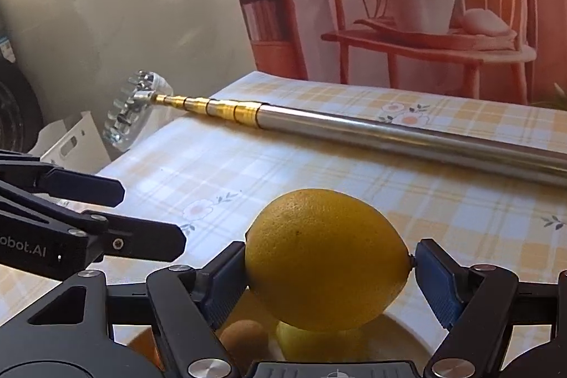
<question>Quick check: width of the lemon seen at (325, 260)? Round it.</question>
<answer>2 inches</answer>
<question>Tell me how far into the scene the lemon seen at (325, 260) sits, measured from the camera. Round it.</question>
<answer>5 inches</answer>
